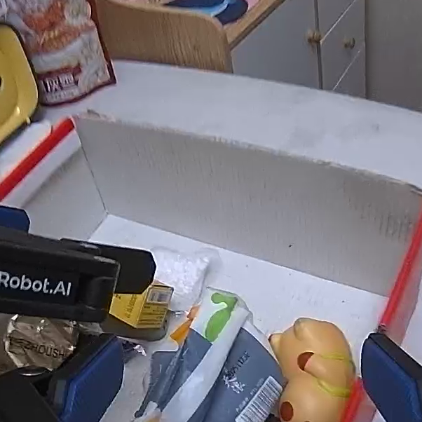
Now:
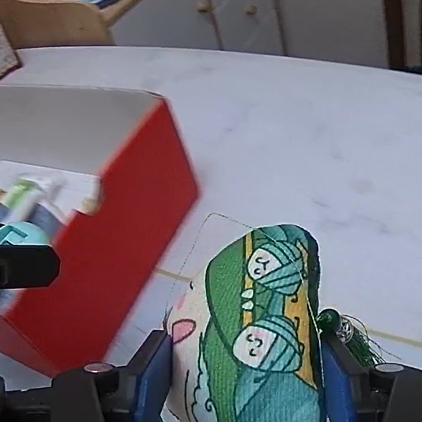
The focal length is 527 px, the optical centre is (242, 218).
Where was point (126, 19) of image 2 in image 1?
[245, 43]
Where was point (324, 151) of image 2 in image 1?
out of view
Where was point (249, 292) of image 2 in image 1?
out of view
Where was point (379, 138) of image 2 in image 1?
out of view
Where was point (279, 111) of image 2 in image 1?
out of view
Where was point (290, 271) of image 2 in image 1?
out of view
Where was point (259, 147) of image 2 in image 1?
out of view
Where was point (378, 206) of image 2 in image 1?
out of view
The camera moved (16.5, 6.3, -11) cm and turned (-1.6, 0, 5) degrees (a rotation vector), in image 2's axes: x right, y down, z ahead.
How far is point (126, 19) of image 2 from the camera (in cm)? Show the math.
Same point in image 1: (245, 43)
Lens distortion: too large to triangulate
Estimated depth ~ 75.9 cm
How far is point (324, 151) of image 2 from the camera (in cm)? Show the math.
Same point in image 1: out of view, so can't triangulate
Estimated depth ~ 48.0 cm
